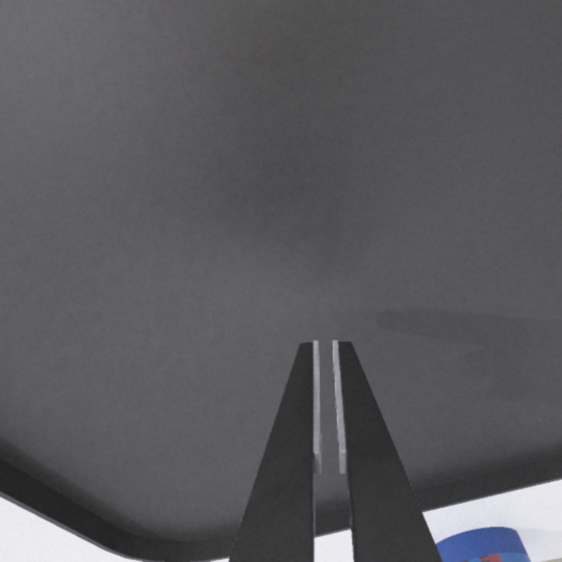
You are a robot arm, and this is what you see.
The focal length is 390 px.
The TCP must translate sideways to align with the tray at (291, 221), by 9 millimetres to the left.
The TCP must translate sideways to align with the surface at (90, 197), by 54 millimetres to the left.
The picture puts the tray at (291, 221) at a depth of 99 millimetres.
